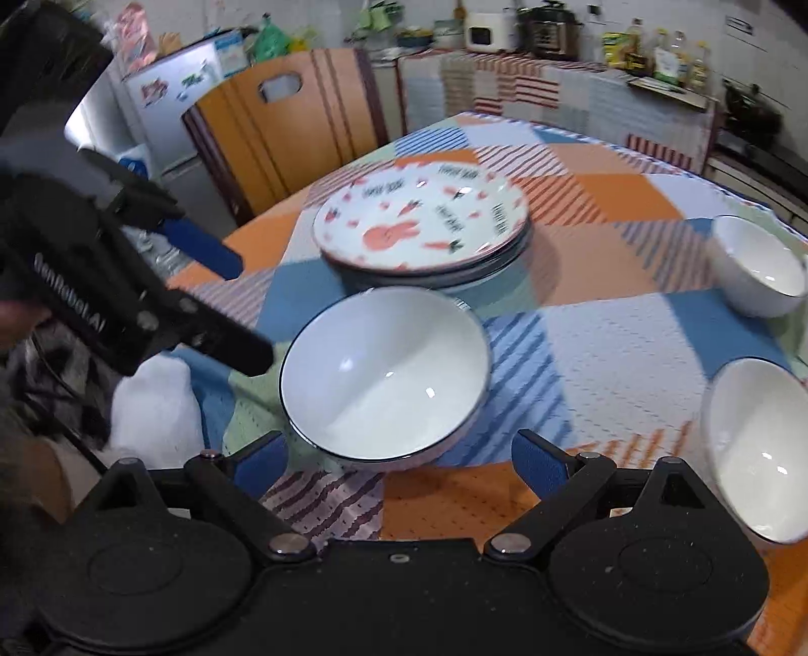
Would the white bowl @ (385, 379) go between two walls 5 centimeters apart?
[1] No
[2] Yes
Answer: [1]
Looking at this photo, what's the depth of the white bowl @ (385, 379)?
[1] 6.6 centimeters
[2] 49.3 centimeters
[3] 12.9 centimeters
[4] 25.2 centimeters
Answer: [4]
